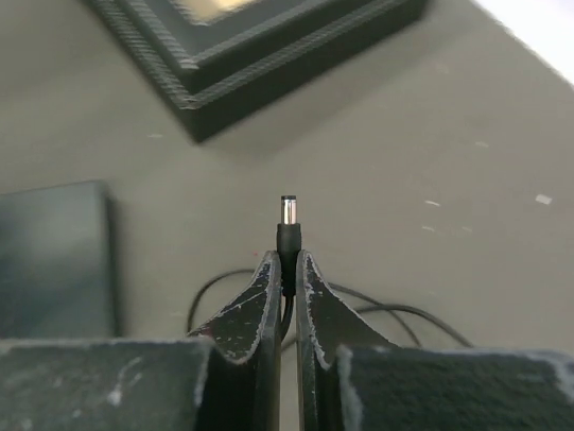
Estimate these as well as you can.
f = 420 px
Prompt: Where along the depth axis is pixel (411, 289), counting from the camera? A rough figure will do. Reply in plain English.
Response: Depth: 27cm.

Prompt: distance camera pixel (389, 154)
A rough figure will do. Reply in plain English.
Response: Approximately 31cm.

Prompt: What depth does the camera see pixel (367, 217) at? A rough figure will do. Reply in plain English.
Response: Close to 29cm.

